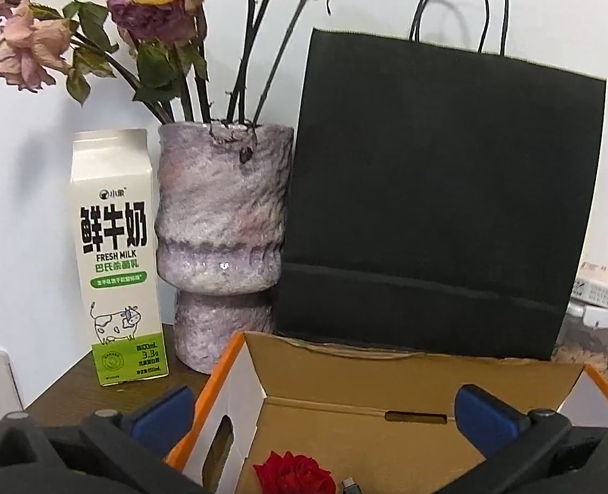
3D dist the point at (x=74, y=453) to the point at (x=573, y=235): 0.349 meters
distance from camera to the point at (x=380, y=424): 0.328 meters
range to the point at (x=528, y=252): 0.298 meters
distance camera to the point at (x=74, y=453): 0.078 meters
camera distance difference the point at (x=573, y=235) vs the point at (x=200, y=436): 0.065 meters
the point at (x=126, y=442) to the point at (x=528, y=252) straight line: 0.317 meters
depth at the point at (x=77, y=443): 0.079 meters
